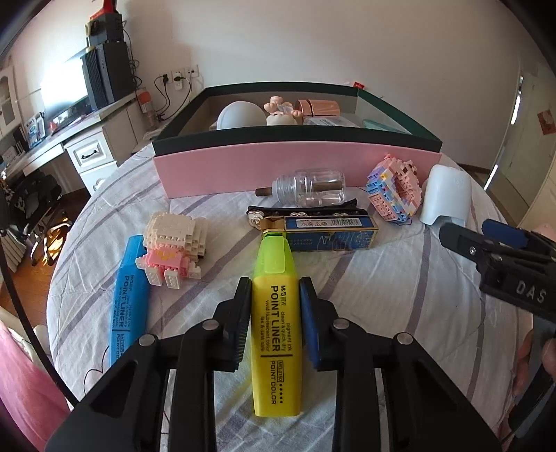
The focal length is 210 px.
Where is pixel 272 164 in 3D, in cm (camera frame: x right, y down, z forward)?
(0.0, -5.2, 16.9)

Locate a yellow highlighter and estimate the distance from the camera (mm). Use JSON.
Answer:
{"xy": [276, 334], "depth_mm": 91}

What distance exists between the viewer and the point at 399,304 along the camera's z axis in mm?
111

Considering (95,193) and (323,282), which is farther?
(95,193)

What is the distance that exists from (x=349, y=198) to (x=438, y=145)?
120 millimetres

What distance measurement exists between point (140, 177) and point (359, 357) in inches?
10.12

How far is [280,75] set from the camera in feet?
3.507

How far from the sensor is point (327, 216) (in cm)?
14.1

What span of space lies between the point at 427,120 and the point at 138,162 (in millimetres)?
2035

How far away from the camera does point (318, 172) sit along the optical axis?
6.67 inches

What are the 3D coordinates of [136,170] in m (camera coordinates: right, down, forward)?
(-0.171, -0.073, 0.221)

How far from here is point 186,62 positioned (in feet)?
2.998

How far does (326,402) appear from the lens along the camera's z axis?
0.076 metres

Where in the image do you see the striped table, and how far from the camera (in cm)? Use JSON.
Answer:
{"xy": [382, 296], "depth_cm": 11.7}

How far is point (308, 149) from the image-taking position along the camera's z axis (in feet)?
0.526

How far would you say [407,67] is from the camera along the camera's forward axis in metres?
0.996

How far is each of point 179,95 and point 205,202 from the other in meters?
1.288

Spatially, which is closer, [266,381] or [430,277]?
[266,381]

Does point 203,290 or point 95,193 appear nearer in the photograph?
point 203,290
